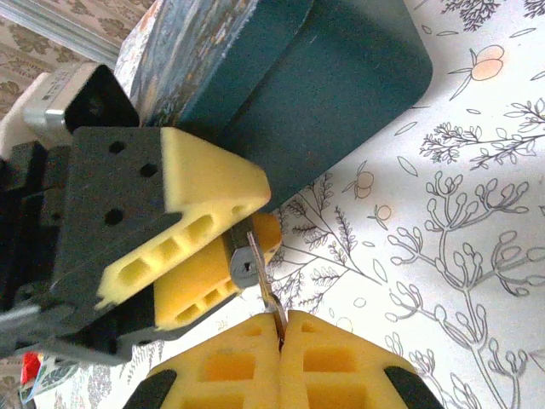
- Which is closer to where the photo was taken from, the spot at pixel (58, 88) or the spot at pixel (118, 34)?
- The spot at pixel (58, 88)
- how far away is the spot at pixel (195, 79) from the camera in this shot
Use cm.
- About 10.9 cm
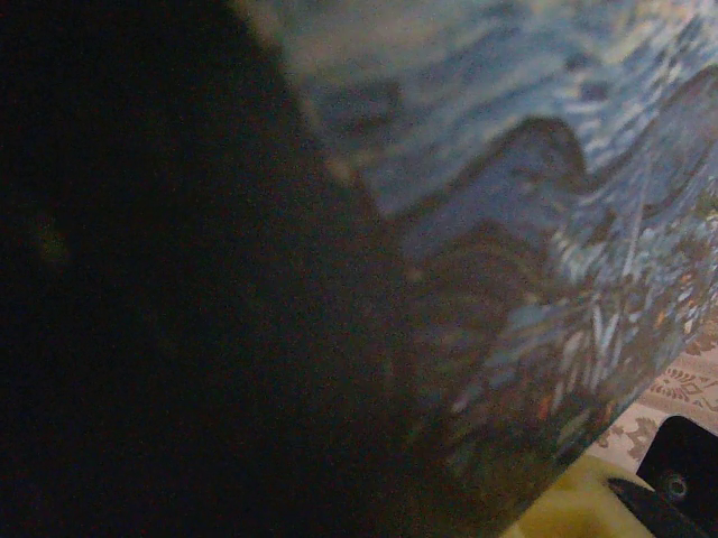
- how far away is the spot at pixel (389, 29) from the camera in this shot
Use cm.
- About 3.3 cm
